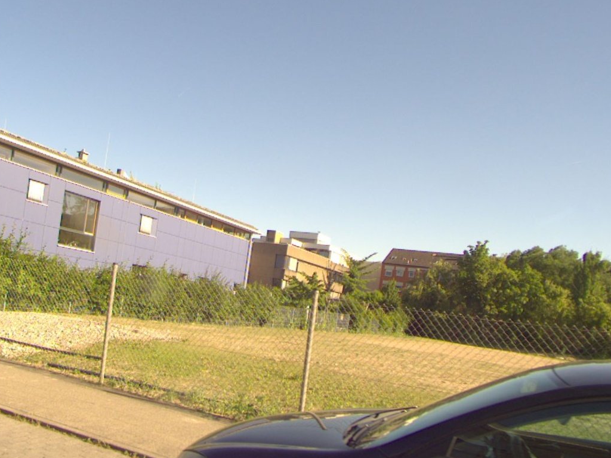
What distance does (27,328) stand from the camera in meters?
11.3

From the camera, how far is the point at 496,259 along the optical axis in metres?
57.8

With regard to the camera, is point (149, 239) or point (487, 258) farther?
point (487, 258)

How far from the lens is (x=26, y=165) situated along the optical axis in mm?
29353

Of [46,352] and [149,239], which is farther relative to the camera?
[149,239]

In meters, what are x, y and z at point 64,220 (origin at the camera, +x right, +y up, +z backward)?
(-14.08, 0.54, -33.11)

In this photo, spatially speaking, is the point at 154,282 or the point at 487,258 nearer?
the point at 154,282

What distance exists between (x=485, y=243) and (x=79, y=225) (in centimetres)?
4251

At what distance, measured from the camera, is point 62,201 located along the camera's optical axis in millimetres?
29245

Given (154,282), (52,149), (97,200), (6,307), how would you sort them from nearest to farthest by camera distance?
(6,307)
(154,282)
(52,149)
(97,200)

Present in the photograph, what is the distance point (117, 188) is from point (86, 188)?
8.62ft

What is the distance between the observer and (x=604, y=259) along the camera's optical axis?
58802mm

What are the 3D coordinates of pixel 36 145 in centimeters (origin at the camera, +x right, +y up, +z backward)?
(-1293, 394, -2748)

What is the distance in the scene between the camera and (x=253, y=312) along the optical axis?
1140 inches

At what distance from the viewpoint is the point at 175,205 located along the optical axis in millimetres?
38249

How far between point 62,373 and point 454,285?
5699cm

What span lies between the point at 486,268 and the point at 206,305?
43.3 metres

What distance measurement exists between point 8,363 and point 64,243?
2343 centimetres

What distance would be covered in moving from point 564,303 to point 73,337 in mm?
52148

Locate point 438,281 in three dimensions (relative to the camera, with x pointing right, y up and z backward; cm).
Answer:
(1365, -546, -6383)

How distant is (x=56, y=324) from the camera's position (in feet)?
40.2

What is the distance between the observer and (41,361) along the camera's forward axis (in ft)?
27.8

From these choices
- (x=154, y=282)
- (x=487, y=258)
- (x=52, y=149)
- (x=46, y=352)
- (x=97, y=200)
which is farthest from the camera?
(x=487, y=258)
